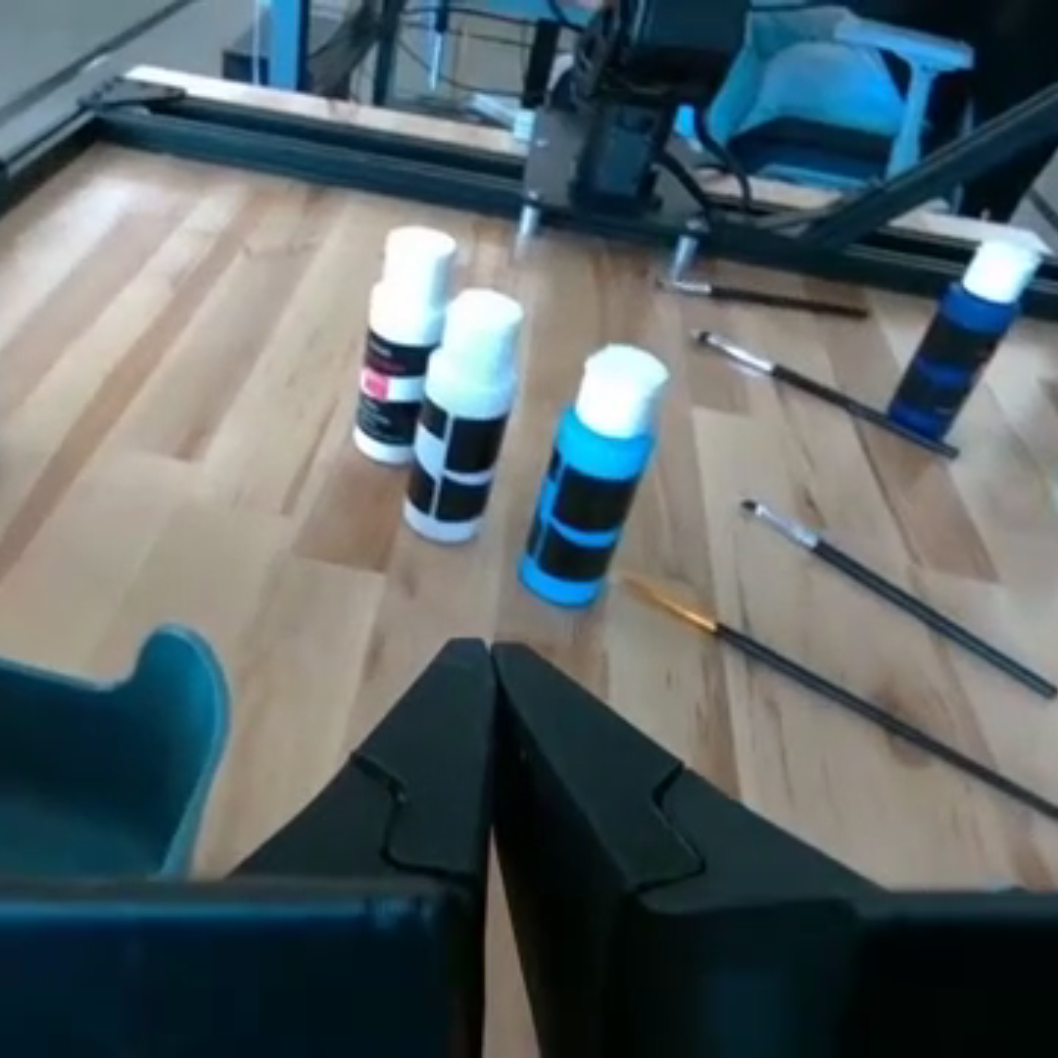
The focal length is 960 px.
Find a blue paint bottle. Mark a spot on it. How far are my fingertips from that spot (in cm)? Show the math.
Where the fingertips would meet: at (493, 703), depth ≈ 11.0 cm
Blue paint bottle: at (606, 430), depth ≈ 32.2 cm
Ahead = object depth - fingertip depth = 32.2 - 11.0 = 21.2 cm
Right of the fingertips ≈ 5.8 cm
Down from the fingertips ≈ -5.5 cm
Distance = √(ahead² + right² + down²) = √(21.2² + 5.8² + (-5.5)²) = 22.7 cm
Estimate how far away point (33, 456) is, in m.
0.400
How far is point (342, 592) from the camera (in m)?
0.362
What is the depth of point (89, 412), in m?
0.429
